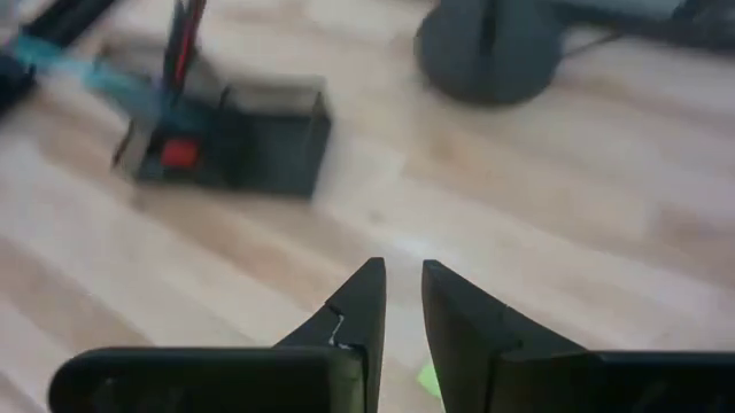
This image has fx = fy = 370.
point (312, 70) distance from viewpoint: 44.1 centimetres
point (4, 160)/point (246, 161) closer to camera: point (246, 161)
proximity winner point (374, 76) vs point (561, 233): point (561, 233)
